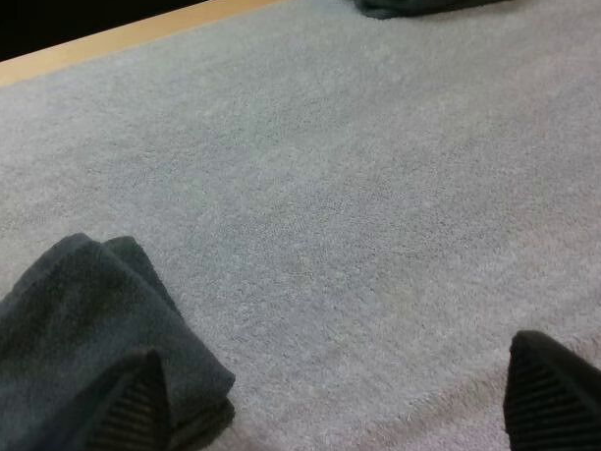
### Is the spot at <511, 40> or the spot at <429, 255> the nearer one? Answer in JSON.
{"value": "spot at <429, 255>"}

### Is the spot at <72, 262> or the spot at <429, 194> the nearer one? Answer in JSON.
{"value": "spot at <72, 262>"}

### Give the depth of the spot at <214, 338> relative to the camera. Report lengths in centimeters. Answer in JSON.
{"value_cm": 38.9}

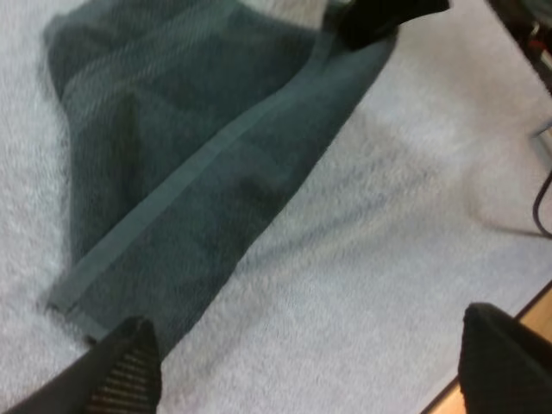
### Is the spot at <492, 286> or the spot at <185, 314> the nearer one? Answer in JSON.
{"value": "spot at <185, 314>"}

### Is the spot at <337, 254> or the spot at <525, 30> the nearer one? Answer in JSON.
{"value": "spot at <337, 254>"}

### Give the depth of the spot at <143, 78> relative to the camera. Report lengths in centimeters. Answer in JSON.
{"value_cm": 37.7}

